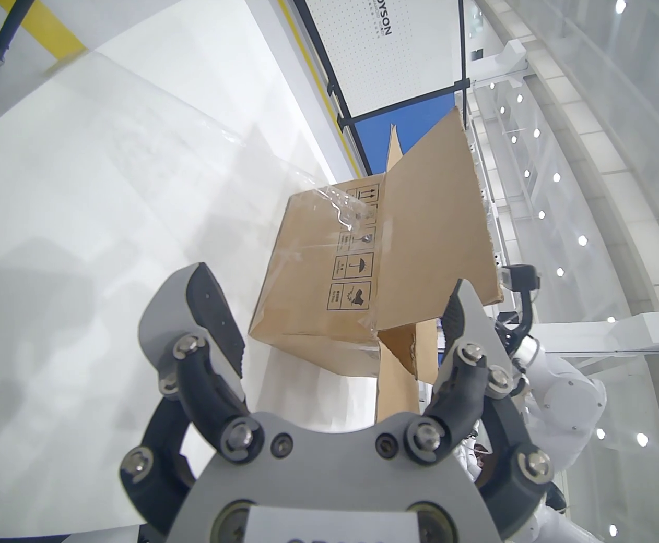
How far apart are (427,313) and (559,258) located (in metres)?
6.78

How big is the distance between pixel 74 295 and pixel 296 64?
2.11 meters

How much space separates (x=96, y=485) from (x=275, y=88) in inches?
20.24

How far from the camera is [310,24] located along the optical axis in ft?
5.63

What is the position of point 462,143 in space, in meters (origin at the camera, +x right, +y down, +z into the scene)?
(0.127, -0.123, 0.231)

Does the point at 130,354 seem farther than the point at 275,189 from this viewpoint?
No

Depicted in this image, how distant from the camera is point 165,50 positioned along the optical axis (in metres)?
0.23

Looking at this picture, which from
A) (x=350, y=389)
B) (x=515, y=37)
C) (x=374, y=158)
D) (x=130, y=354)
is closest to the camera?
(x=130, y=354)

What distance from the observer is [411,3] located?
1528 millimetres

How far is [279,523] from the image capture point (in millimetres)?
45

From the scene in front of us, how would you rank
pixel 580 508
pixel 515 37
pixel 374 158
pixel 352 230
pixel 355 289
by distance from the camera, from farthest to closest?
pixel 515 37
pixel 580 508
pixel 374 158
pixel 352 230
pixel 355 289

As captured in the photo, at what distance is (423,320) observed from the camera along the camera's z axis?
195 mm

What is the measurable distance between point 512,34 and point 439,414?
8195 mm

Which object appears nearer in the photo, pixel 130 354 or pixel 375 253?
pixel 130 354

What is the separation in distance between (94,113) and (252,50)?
0.28 m

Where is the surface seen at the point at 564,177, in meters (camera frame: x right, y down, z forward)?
(4.704, -1.890, 4.612)

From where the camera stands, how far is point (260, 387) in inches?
12.61

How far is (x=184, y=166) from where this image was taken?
0.809ft

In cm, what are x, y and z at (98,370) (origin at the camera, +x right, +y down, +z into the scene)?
(-16.6, 7.1, 17.3)

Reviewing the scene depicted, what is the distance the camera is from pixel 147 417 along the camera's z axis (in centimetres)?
19.8

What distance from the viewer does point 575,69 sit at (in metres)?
3.96

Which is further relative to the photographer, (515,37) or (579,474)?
(515,37)

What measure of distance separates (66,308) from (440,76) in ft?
8.47
